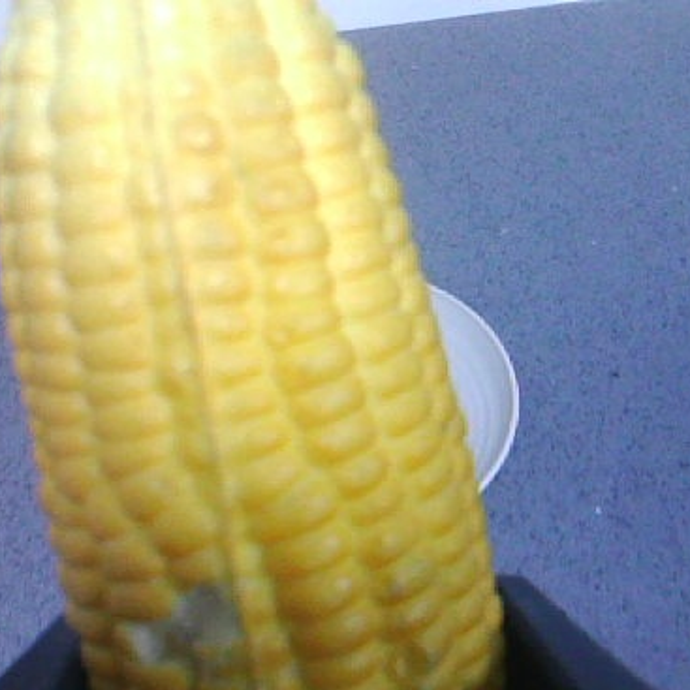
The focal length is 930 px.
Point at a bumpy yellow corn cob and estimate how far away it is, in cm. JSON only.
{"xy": [260, 497], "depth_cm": 8.8}
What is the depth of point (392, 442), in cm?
9.2
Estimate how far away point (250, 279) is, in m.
0.086
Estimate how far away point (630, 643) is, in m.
0.449
